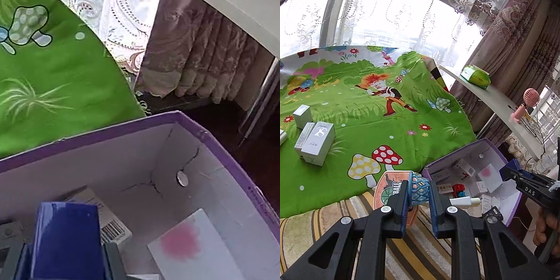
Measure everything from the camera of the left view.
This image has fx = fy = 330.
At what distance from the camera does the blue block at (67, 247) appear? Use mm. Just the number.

95

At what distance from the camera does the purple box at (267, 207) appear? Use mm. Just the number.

261

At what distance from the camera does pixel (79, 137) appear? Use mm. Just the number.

265

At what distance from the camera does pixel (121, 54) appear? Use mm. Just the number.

1077

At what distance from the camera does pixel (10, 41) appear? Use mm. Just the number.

339

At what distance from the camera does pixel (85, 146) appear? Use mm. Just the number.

275

